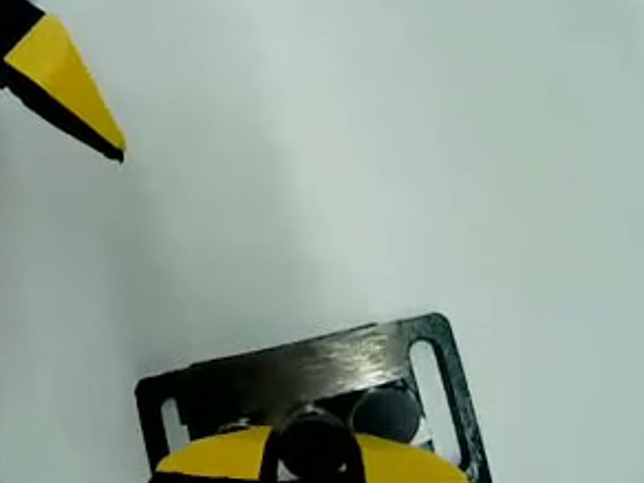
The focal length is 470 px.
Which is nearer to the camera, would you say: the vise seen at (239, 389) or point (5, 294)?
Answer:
the vise seen at (239, 389)
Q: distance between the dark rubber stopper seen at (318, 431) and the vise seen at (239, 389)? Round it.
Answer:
0.04 metres
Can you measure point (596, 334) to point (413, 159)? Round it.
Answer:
0.13 metres
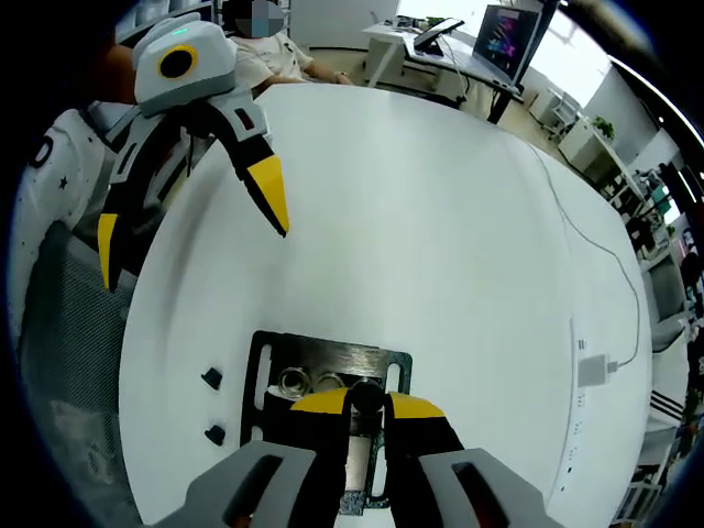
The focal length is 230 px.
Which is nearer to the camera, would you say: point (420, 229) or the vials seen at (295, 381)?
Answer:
the vials seen at (295, 381)
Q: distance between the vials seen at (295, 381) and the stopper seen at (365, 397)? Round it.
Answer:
0.05 metres
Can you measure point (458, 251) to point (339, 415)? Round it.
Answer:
0.22 metres
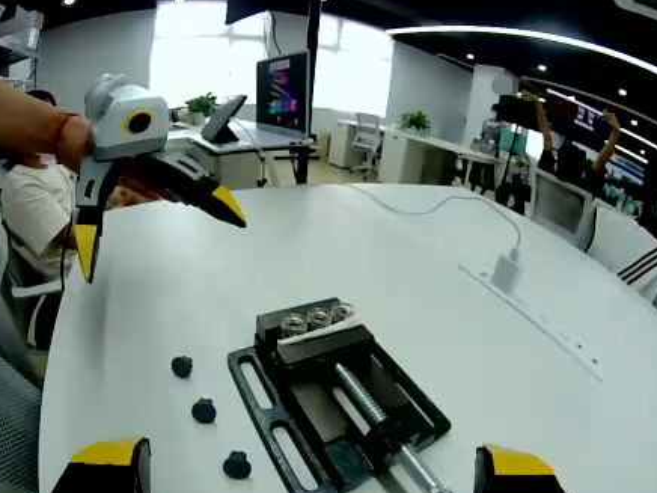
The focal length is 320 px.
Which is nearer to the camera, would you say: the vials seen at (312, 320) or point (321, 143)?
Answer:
the vials seen at (312, 320)
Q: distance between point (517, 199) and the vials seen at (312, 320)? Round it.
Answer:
3.91 metres
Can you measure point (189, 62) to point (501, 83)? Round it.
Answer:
4.38 metres
